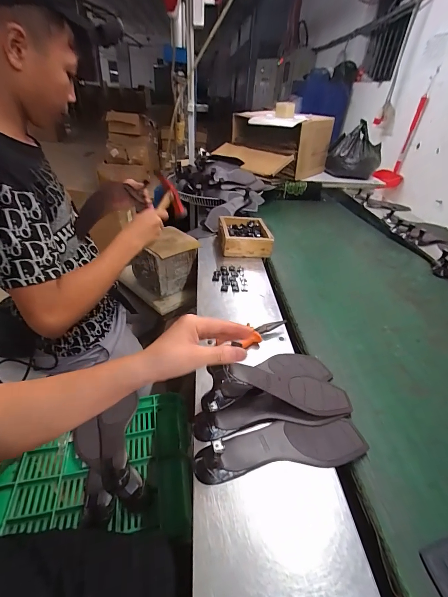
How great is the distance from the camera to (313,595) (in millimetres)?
302

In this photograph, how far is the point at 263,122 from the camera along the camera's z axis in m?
1.60

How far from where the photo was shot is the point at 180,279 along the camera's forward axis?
3.026ft

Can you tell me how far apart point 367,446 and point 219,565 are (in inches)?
10.66

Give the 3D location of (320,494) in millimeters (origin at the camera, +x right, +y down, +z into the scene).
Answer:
(126, 257, 380)

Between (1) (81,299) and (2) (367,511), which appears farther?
(1) (81,299)

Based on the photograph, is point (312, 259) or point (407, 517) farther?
point (312, 259)

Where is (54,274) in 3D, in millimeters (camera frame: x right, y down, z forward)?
(-312, -44, 547)

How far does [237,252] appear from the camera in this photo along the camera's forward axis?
35.25 inches

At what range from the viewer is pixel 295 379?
0.51 metres

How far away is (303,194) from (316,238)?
1.995ft

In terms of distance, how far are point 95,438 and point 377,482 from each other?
0.54m

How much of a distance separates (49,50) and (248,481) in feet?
2.74

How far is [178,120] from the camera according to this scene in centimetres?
180.4

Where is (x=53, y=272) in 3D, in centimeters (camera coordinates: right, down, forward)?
(-31.3, -4.8, 54.6)

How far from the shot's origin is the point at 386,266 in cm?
97.2

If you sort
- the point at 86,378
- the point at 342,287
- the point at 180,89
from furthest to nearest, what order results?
1. the point at 180,89
2. the point at 342,287
3. the point at 86,378

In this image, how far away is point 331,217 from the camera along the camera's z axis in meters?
1.41

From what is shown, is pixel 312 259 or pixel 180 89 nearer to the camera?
pixel 312 259

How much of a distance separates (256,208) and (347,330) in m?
0.66

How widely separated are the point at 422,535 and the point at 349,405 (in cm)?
18.4

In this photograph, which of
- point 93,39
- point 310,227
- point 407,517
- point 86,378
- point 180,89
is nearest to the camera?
point 86,378

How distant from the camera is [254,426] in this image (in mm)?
448
